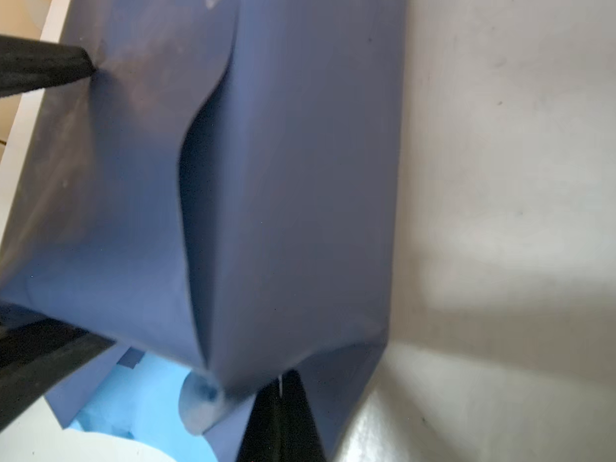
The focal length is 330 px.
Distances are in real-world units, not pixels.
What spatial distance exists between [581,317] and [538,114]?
5.1 centimetres

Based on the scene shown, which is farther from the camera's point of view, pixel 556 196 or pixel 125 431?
pixel 125 431

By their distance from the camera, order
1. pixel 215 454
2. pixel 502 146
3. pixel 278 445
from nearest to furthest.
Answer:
1. pixel 278 445
2. pixel 502 146
3. pixel 215 454

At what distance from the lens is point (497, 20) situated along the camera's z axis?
0.105 meters

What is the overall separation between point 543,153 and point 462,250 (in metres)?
0.032

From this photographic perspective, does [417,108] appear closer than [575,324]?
No

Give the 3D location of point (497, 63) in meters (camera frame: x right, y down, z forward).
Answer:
(0.058, -0.049, 0.103)

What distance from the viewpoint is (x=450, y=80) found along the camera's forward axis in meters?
0.110

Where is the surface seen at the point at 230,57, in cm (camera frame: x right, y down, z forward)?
(-1.7, -3.6, 6.9)

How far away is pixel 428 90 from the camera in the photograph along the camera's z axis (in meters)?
0.113

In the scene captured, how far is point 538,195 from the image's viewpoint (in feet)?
0.307

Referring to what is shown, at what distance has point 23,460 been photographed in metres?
0.230

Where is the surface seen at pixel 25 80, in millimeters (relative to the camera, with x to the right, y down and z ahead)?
(-90, -45, 94)

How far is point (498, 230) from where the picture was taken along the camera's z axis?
0.320 feet

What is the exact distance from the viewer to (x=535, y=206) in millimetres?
94

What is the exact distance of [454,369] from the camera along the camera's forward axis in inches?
3.93

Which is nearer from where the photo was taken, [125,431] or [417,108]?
[417,108]

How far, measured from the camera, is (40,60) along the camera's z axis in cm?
9.2

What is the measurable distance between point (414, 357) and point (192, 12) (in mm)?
110

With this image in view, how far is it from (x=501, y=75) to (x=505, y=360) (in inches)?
3.01

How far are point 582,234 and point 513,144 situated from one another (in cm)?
2.7

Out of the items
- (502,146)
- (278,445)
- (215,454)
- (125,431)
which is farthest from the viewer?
(125,431)

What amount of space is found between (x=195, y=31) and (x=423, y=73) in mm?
78
